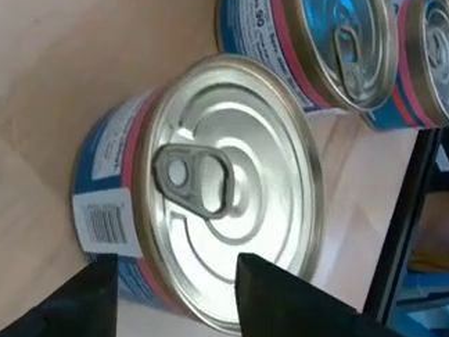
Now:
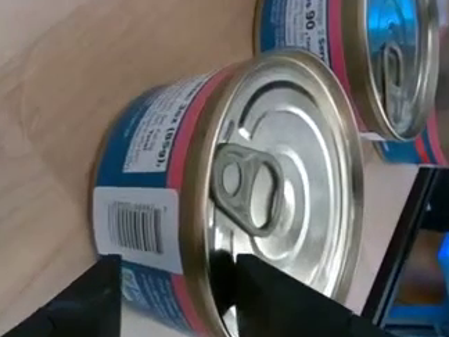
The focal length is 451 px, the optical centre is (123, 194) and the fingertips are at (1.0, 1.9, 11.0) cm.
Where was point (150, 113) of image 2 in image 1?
[109, 126]
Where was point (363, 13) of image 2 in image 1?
[300, 6]
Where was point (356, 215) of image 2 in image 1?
[317, 190]
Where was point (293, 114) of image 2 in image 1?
[234, 110]
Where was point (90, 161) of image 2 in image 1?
[70, 172]
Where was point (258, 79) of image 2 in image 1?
[192, 87]
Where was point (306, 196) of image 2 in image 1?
[261, 178]
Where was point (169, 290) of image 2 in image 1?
[138, 273]
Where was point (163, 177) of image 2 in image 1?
[119, 179]
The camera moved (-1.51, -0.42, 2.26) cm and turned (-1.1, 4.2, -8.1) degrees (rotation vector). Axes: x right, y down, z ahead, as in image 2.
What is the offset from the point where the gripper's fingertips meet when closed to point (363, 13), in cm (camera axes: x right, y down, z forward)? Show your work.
In image 1: (300, 6)
Lens distortion: small
Corrected for the turn = (300, 6) rotated by (1.1, -4.2, 8.1) degrees = (289, 25)
Disparity in x = 289 - 363 = -74 px
Pixels from centre = 289 - 123 = 166 px
Depth = (focal length * move right - pixels from centre * move ahead) / disparity = (451 * (-1.51) - 166 * 2.26) / (-74) = (-681.01 - 375.16) / (-74) = -1056.17 / (-74) = 14.3 cm
Right of the camera = (x - centre x) * depth / focal length = (363 - 123) * 14.3 / 451 = 7.6 cm
Down from the camera = (y - centre y) * depth / focal length = (13 - 194) * 14.3 / 451 = -5.7 cm
Offset = (right, down, depth) - fingertips = (7.6, -5.7, 14.3) - (1.0, 1.9, 11.0) = (6.6, -7.6, 3.3) cm
Between the fingers? no
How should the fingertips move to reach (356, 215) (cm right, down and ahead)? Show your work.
In image 1: (317, 190)
Lens distortion: small
Corrected for the turn = (317, 190) rotated by (1.1, -4.2, 8.1) degrees = (278, 206)
Disparity in x = 278 - 356 = -78 px
Pixels from centre = 278 - 123 = 155 px
Depth = (focal length * move right - pixels from centre * move ahead) / disparity = (451 * (-1.51) - 155 * 2.26) / (-78) = (-681.01 - 350.3) / (-78) = -1031.31 / (-78) = 13.2 cm
Right of the camera = (x - centre x) * depth / focal length = (356 - 123) * 13.2 / 451 = 6.8 cm
Down from the camera = (y - centre y) * depth / focal length = (215 - 194) * 13.2 / 451 = 0.6 cm
Offset = (right, down, depth) - fingertips = (6.8, 0.6, 13.2) - (1.0, 1.9, 11.0) = (5.8, -1.3, 2.2) cm
Between the fingers? no
